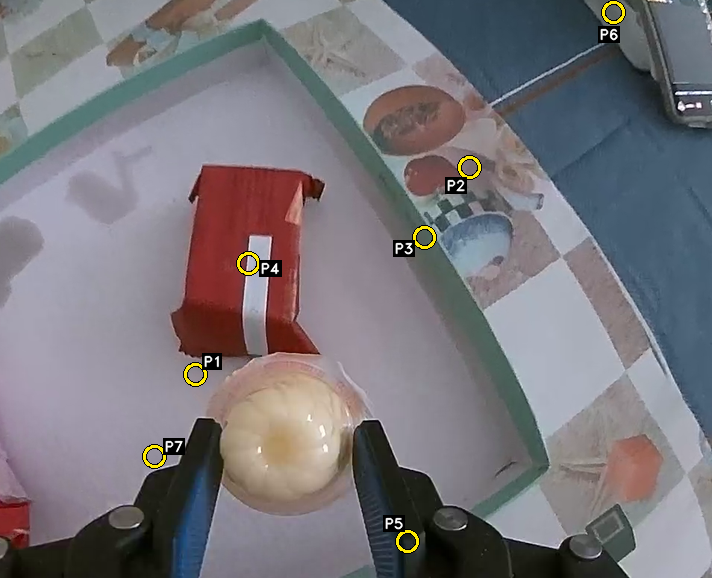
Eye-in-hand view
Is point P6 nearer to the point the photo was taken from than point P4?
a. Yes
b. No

b

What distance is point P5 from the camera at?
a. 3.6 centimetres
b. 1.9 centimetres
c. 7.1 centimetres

c

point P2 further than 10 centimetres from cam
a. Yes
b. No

a

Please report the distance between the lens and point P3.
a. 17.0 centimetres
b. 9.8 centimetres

a

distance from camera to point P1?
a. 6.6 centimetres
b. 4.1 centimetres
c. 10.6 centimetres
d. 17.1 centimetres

d

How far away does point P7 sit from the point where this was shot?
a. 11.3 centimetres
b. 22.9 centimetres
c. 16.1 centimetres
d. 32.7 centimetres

c

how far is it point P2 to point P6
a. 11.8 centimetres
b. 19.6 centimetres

b

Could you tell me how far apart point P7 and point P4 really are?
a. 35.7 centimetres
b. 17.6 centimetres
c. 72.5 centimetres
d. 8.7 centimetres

d

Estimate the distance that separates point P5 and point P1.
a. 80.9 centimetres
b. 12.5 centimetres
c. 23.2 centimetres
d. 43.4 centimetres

b

